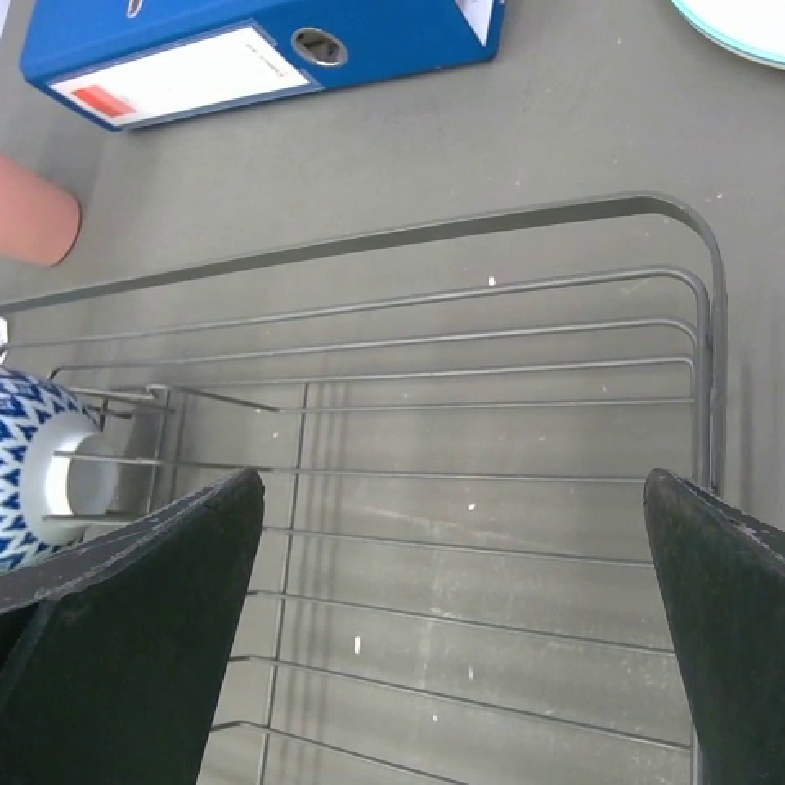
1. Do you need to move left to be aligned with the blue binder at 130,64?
Yes.
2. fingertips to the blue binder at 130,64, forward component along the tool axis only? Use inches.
About 12.6 inches along the axis.
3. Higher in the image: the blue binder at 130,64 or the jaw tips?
In the image, the blue binder at 130,64 appears higher than the jaw tips.
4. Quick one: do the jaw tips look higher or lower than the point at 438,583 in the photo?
In the photo, the jaw tips appear higher than the point at 438,583.
